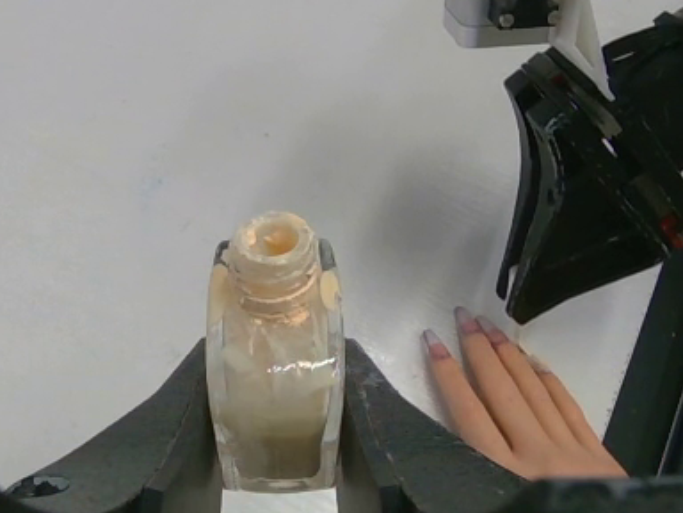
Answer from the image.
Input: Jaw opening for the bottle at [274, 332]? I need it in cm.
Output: Around 2.1 centimetres.
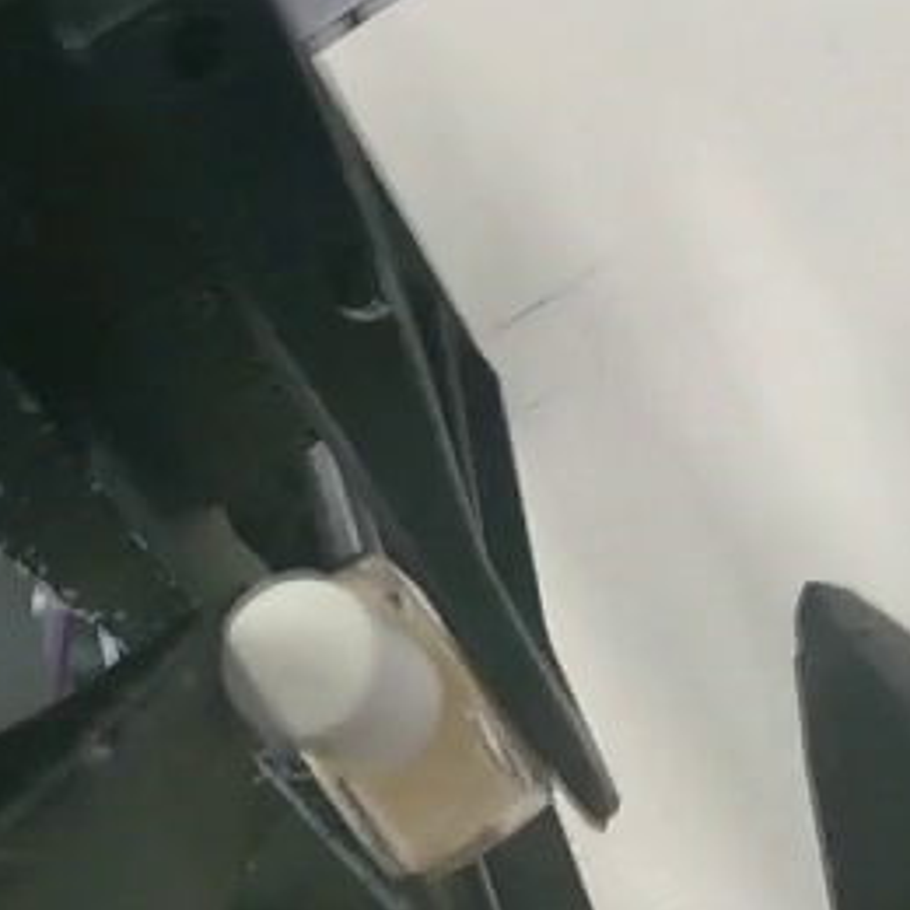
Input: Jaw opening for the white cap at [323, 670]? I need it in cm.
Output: Around 1.8 centimetres.
